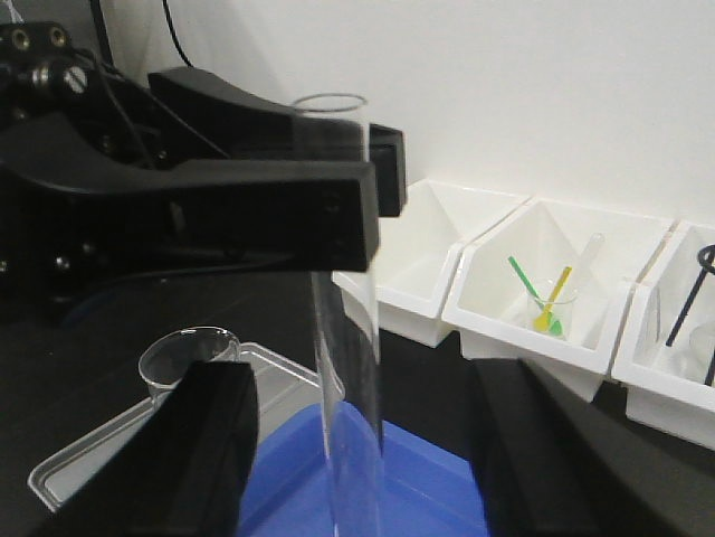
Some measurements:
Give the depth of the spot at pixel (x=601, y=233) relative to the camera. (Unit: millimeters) It's about 644 millimeters away.
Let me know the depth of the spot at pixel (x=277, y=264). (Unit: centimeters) Roughly 11.6 centimeters.
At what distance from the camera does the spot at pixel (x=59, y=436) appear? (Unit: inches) Depth: 19.8 inches.
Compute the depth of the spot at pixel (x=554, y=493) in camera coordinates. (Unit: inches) It's roughly 3.0 inches from the lens.
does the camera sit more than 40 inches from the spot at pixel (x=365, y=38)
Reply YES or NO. NO
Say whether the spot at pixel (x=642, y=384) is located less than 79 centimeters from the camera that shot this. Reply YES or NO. YES
